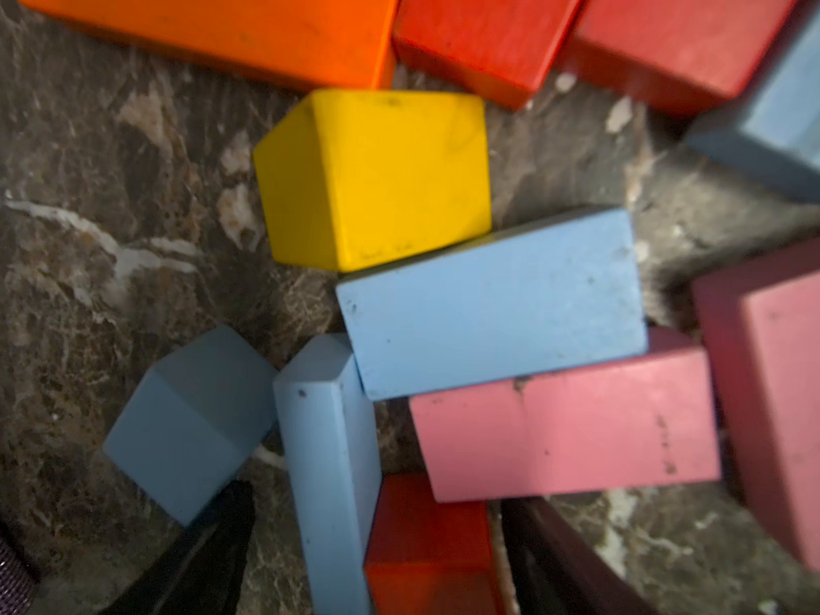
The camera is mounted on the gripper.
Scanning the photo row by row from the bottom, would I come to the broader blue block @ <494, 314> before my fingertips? No.
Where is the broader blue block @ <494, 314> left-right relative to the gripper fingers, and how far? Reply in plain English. The side-to-side move that centers the gripper on the broader blue block @ <494, 314> is 24 mm right.
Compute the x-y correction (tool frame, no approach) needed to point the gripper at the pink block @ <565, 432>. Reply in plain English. Before approaching the pink block @ <565, 432>, the arm must first move 42 mm right and 31 mm up.
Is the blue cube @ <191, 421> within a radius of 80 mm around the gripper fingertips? yes
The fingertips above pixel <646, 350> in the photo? No.
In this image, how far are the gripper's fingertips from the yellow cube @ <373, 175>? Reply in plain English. Straight-line range from the fingertips to the yellow cube @ <373, 175>: 78 mm.
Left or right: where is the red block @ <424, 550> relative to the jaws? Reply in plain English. Aligning the TCP with the red block @ <424, 550> requires a shift to the right.
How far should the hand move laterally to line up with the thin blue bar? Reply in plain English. The off-center distance of the thin blue bar from the gripper centerline is 9 mm left.
